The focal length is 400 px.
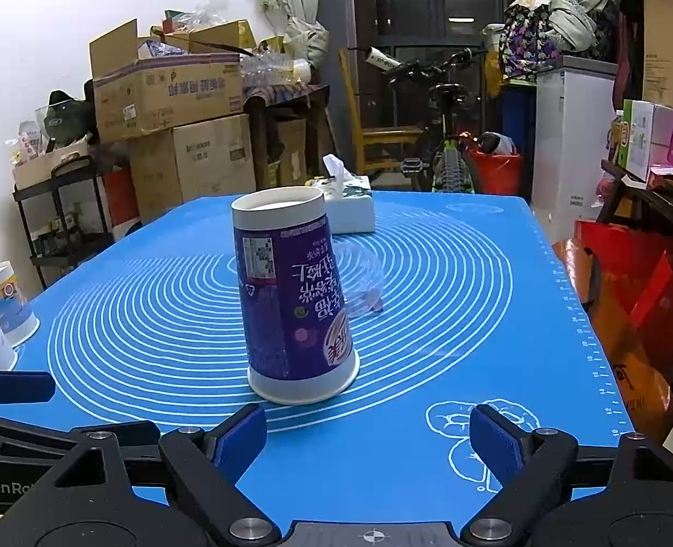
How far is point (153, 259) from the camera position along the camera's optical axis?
52.8 cm

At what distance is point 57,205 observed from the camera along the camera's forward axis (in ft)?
3.298

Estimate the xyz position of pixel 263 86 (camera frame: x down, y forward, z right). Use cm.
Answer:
(-70.1, 139.7, -28.3)

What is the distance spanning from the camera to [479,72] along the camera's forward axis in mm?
2359

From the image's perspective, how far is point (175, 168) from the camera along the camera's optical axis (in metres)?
1.136

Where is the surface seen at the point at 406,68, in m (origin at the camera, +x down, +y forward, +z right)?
(-0.788, 1.399, 0.246)

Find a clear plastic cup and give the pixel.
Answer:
[361, 280]

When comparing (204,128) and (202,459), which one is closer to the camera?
(202,459)

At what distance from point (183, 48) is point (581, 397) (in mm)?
1570

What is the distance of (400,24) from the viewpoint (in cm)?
280.3

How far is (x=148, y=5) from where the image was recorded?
1448mm

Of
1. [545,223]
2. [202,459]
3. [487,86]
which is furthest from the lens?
[487,86]

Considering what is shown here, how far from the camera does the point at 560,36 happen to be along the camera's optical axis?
144.4 cm

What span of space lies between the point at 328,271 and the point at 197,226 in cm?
48.2

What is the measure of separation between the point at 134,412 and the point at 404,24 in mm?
3363

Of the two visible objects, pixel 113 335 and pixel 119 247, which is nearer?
pixel 113 335

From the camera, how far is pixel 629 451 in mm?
66

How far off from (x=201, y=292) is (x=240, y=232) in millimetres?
216
